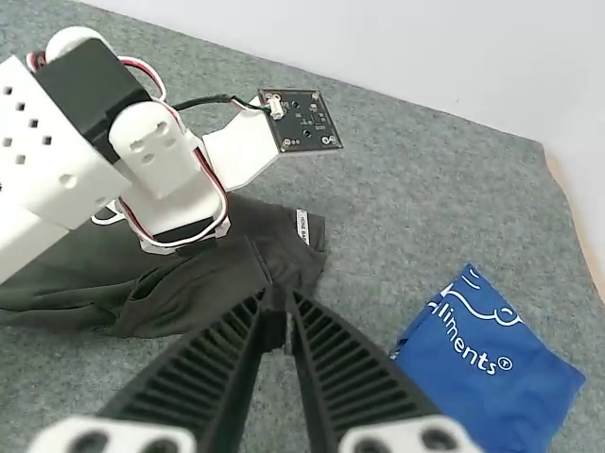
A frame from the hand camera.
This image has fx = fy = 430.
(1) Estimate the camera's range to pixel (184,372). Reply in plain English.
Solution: The depth is 9.2 centimeters.
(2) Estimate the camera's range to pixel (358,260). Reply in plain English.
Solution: The depth is 42.0 centimeters.
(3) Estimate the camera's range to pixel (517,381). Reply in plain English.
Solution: The depth is 38.0 centimeters.
